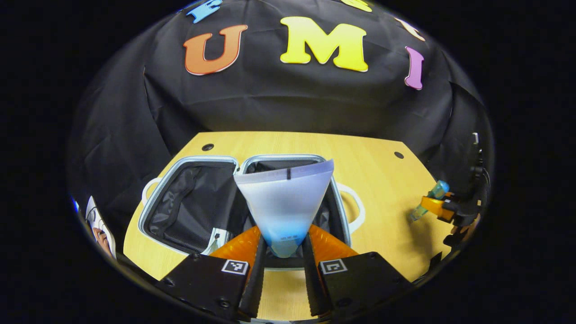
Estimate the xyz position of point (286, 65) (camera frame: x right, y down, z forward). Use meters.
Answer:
(-0.001, -0.412, 0.411)

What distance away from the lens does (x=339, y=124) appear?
22.74 inches

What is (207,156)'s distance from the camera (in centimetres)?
36.2

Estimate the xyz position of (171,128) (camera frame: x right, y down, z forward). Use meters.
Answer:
(-0.619, -0.218, 0.564)

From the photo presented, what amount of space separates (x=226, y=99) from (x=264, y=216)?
0.588m

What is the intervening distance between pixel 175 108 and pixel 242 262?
772 millimetres

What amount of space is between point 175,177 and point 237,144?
0.922 feet

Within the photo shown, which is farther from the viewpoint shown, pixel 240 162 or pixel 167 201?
pixel 240 162

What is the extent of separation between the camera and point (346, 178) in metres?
0.398

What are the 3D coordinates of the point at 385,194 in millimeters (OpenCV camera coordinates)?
(290, 97, 342)

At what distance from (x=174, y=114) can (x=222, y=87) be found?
312mm

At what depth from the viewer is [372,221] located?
27.8cm

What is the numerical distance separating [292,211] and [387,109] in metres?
0.696

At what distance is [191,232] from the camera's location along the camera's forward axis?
0.678ft

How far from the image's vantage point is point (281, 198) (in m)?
0.072

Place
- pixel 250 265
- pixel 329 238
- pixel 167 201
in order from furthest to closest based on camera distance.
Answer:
pixel 167 201 → pixel 329 238 → pixel 250 265

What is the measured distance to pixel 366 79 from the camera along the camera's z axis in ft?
1.364

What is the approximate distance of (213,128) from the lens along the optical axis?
59.1cm

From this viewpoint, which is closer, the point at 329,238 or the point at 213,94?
the point at 329,238

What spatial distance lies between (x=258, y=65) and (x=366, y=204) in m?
0.630

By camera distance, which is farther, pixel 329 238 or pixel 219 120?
pixel 219 120

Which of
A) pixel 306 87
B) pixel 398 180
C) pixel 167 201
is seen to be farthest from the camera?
pixel 306 87

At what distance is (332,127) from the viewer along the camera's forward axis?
59.0 cm
